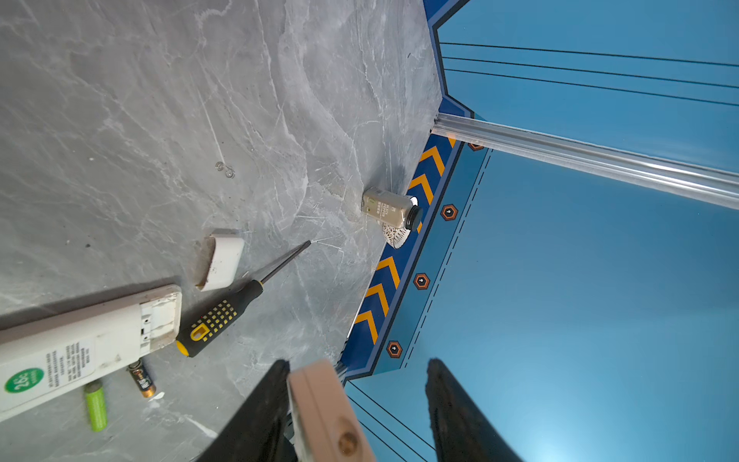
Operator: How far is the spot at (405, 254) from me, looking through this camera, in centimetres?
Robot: The depth is 75.8 centimetres.
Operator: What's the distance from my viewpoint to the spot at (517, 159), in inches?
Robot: That's 26.5 inches.
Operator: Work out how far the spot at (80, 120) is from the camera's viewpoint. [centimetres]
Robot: 15.1 centimetres, roughly.
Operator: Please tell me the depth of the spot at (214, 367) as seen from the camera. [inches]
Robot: Its depth is about 12.4 inches.
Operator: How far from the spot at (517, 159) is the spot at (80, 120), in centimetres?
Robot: It comes to 78.2 centimetres.
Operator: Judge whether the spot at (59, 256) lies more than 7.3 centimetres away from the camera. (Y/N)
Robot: Y
